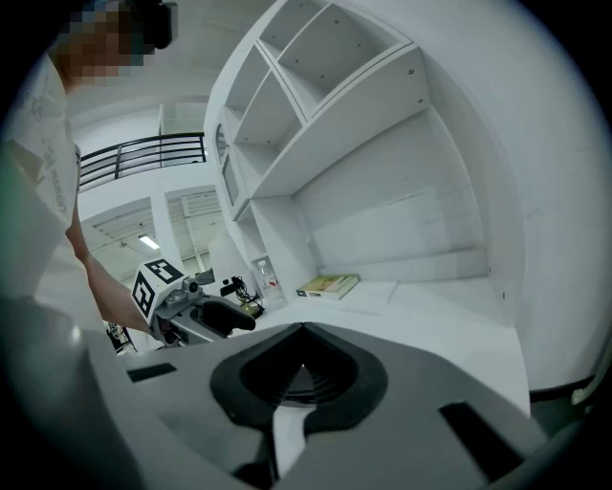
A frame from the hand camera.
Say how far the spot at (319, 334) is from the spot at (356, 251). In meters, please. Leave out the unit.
0.511
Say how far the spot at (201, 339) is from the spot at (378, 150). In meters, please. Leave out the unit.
0.610
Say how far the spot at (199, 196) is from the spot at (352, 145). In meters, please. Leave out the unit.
2.812
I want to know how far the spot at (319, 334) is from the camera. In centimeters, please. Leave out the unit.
8.6
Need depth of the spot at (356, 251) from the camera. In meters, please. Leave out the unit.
0.560
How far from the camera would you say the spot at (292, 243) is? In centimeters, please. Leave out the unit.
66.8
